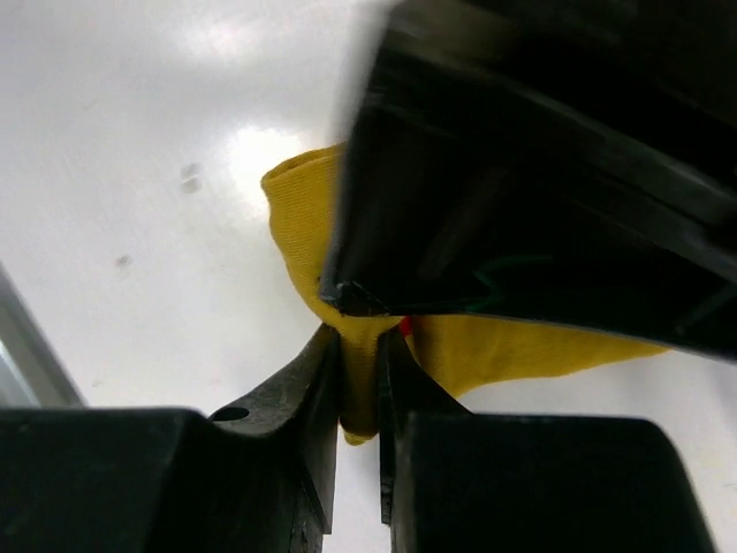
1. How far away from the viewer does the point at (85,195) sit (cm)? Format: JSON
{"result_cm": 15.9}
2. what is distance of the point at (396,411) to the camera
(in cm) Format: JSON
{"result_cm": 7.6}
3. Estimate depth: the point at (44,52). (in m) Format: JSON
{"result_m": 0.150}
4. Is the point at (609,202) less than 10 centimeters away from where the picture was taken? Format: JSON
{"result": true}
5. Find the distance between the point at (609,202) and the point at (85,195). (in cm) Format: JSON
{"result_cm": 16.7}
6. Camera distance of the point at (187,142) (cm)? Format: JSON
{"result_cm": 15.3}
